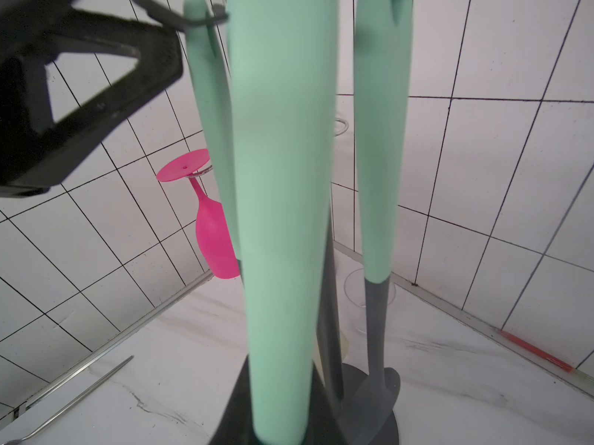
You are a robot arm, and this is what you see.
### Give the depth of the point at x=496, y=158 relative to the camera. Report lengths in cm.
30.5 cm.

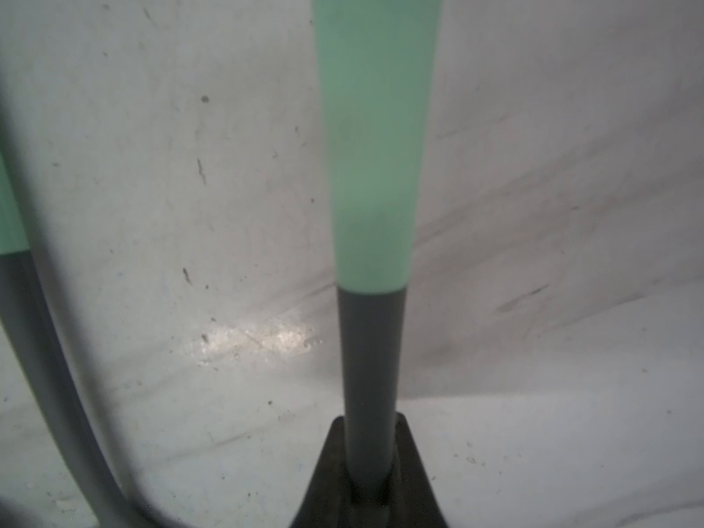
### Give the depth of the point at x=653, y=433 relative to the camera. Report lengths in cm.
9.9 cm.

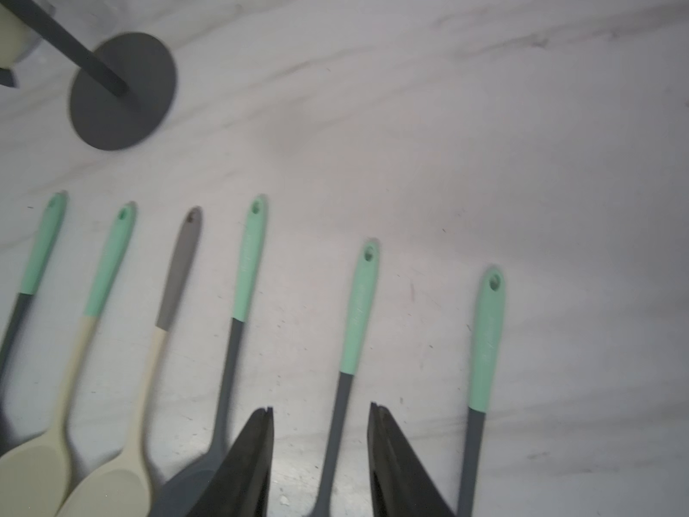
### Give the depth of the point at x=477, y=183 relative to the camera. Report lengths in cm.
27.1 cm.

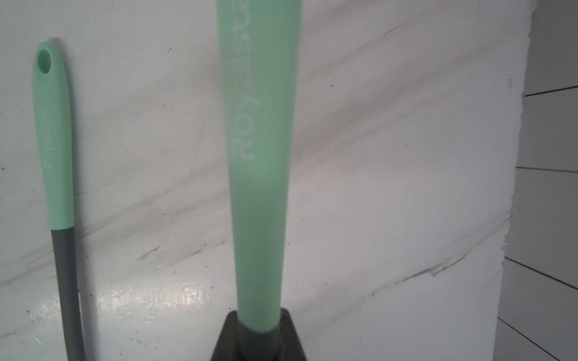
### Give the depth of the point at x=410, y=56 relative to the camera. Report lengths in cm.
18.4 cm.

